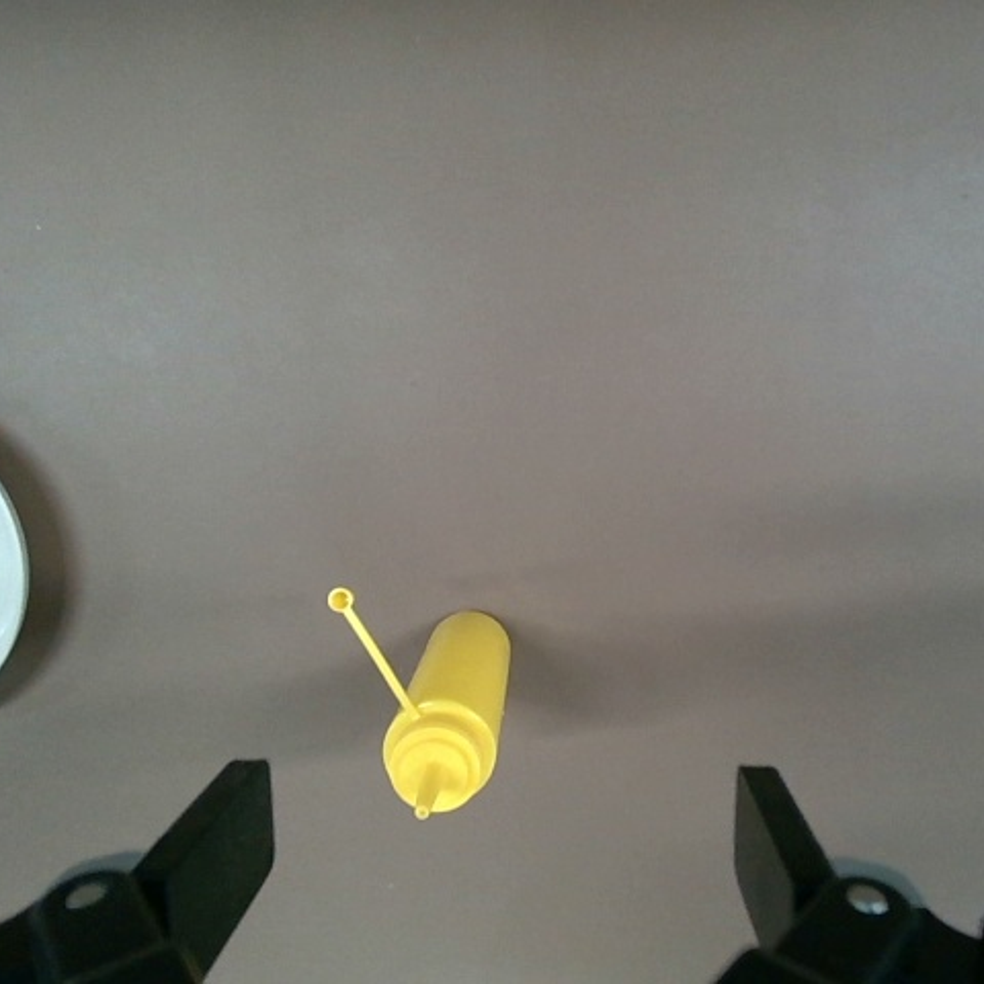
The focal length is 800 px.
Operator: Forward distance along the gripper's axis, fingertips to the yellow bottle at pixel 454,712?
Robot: Estimated 0.164 metres.
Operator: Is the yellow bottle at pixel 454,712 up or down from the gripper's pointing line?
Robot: Move the gripper down.
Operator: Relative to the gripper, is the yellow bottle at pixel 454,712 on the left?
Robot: Yes.
